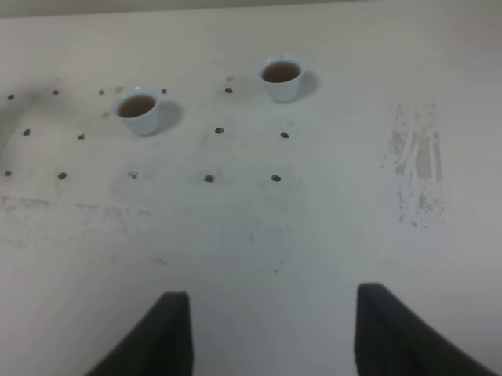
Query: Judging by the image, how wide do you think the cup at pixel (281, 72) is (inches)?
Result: 2.0 in
